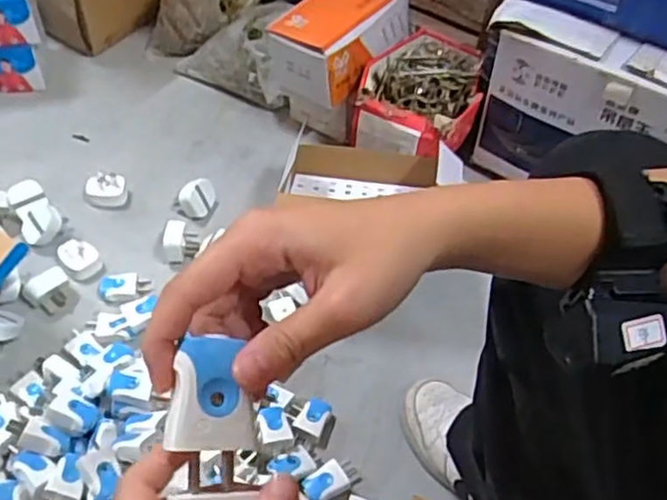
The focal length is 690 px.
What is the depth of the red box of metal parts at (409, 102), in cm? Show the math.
Endpoints: (357, 96), (482, 95)
Real size ≈ 16.7 cm
Size in the image = √((482 − 357)² + (96 − 95)²) = 125 px
Distance = focal length × real size ÷ size in the image = 690 × 16.7 ÷ 125 = 92.2 cm
